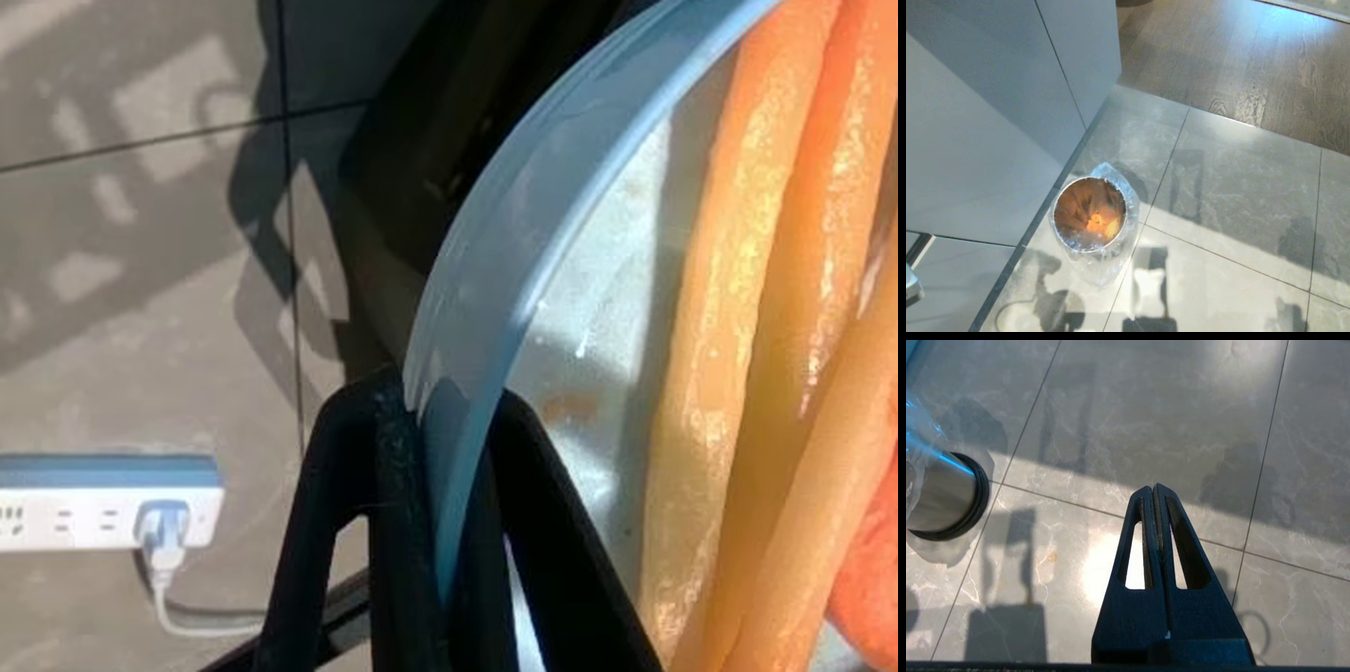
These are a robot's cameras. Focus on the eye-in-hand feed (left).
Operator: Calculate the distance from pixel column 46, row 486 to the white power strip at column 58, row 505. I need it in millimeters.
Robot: 16 mm
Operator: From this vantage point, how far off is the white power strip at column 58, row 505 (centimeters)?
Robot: 79.7 cm
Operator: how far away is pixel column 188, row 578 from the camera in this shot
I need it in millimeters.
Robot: 909 mm
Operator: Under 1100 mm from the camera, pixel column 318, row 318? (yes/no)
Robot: Yes
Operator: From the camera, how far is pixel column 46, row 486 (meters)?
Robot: 0.789 m
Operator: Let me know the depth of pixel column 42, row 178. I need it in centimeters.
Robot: 68.9 cm
